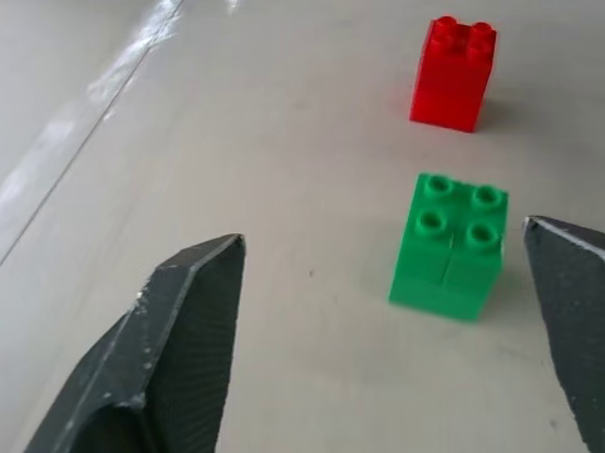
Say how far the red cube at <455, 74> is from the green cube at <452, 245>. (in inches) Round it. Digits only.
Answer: 4
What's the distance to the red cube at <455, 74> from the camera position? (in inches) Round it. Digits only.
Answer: 8
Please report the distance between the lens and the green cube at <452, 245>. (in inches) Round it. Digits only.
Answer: 6
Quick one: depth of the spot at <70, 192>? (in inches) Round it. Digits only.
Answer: 9
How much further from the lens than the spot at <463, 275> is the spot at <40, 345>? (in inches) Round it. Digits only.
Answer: 1
